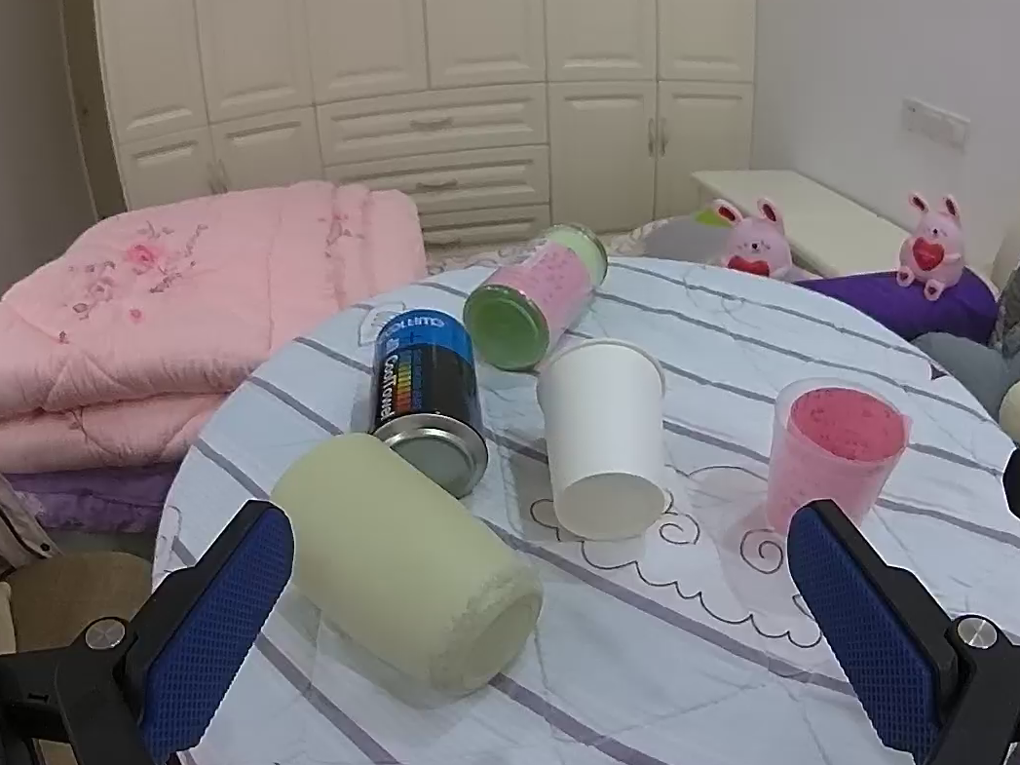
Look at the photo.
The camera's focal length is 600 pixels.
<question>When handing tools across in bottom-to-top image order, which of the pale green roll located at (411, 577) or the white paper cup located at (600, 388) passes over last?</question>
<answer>The white paper cup</answer>
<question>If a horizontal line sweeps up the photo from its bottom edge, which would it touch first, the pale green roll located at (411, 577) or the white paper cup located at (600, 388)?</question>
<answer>The pale green roll</answer>
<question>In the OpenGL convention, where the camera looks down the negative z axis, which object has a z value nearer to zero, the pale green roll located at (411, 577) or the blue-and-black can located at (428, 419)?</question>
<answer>The pale green roll</answer>
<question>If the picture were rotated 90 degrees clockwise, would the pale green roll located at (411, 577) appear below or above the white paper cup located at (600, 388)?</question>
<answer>Above</answer>
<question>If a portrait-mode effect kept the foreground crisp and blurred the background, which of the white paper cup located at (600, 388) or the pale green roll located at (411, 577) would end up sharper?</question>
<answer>The pale green roll</answer>
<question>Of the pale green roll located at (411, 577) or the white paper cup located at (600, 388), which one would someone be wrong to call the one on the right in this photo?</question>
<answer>The pale green roll</answer>
